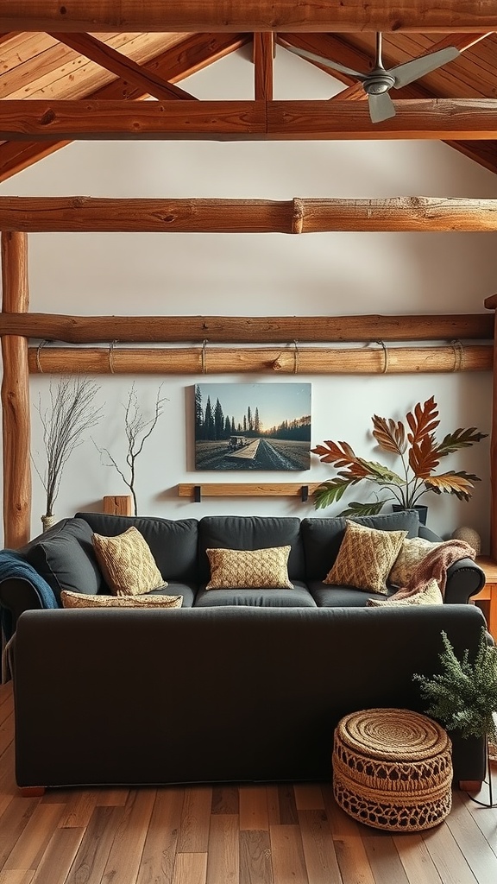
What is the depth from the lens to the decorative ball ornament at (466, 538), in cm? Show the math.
Edges: (452, 533), (480, 553)
Real size across the view ≈ 27.1 cm
Size in the image = √((480 - 452)² + (553 - 533)²) = 34 px
Focal length ≈ 770 px
Depth = focal length · real size / size in the image = 770 · 27.1 / 34 = 613.7 cm
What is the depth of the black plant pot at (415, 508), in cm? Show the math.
Edges: (392, 511), (427, 515)
Real size across the view ≈ 27.1 cm
Size in the image = √((427 - 392)² + (515 - 511)²) = 35 px
Depth = focal length · real size / size in the image = 770 · 27.1 / 35 = 596.2 cm
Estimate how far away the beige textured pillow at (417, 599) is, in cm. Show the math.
Edges: (367, 600), (442, 599)
Real size across the view ≈ 35.0 cm
Size in the image = √((442 - 367)² + (600 - 599)²) = 75 px
Depth = focal length · real size / size in the image = 770 · 35.0 / 75 = 359.3 cm
